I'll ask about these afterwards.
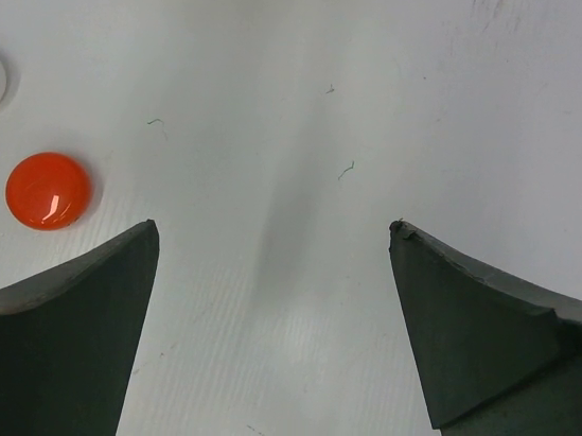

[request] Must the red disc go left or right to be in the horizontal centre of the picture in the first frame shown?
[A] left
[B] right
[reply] B
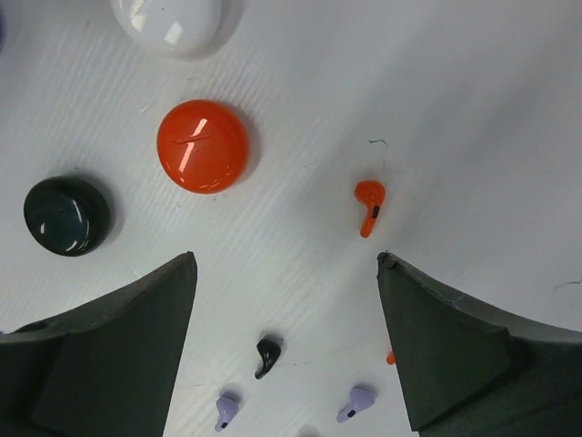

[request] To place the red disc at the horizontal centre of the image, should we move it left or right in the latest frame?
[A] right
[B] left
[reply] A
